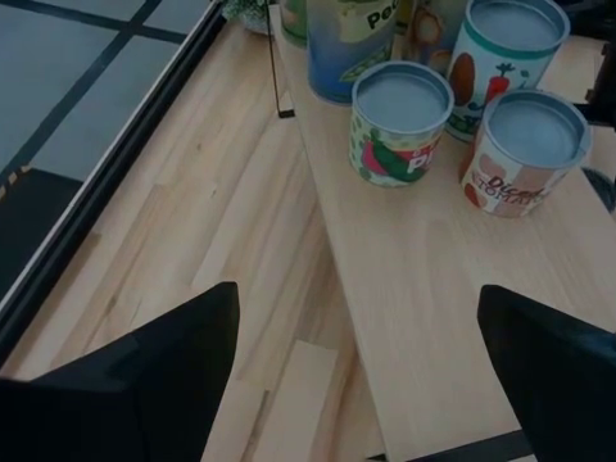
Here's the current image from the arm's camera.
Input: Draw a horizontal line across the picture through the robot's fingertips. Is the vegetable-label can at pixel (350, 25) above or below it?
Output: above
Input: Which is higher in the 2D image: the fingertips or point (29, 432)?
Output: the fingertips
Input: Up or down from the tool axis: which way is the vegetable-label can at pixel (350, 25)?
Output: up
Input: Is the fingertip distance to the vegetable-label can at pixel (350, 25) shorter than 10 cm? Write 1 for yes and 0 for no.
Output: 0
